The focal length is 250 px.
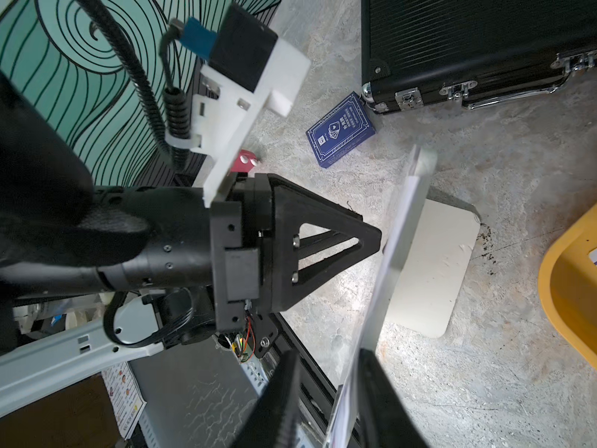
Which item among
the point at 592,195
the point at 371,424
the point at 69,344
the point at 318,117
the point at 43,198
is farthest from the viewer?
the point at 318,117

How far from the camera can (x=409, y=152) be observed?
1.015 ft

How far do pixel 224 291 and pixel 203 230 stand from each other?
1.33 inches

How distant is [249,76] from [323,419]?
0.419 m

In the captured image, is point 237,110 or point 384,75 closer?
point 237,110

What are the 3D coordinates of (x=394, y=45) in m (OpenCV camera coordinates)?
(0.108, -0.186, 0.270)

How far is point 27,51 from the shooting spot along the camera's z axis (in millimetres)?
350

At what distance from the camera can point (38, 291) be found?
0.458ft

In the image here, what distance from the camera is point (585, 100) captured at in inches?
8.53

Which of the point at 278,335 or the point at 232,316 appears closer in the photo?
the point at 232,316

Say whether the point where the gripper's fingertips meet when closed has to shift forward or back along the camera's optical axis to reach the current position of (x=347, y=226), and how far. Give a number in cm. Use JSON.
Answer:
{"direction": "forward", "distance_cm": 6.1}

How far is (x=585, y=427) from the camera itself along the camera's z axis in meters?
0.212

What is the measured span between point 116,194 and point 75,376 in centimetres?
27.3

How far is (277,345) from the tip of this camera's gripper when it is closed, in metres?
0.354

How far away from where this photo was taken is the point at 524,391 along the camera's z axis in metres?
0.238

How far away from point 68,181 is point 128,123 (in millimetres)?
429

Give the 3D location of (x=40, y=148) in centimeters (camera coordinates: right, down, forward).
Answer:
(-9.3, -2.6, 10.1)

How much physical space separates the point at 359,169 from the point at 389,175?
4.5 cm

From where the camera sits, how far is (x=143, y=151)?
51.2 cm

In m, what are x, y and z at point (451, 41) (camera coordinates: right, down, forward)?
(0.155, -0.172, 0.238)

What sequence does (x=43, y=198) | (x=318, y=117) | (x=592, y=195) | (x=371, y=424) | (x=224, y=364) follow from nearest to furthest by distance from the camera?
(x=371, y=424)
(x=43, y=198)
(x=592, y=195)
(x=318, y=117)
(x=224, y=364)

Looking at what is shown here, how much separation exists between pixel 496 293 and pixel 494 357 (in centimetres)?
6.4

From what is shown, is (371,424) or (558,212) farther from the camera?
(558,212)

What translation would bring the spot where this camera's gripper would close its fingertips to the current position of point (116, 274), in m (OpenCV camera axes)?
(-0.103, -0.026, 0.044)

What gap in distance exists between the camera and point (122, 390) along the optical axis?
2.253 ft

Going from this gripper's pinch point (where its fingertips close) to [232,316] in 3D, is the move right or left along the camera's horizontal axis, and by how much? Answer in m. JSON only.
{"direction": "left", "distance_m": 0.042}

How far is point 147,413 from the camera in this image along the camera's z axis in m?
0.626
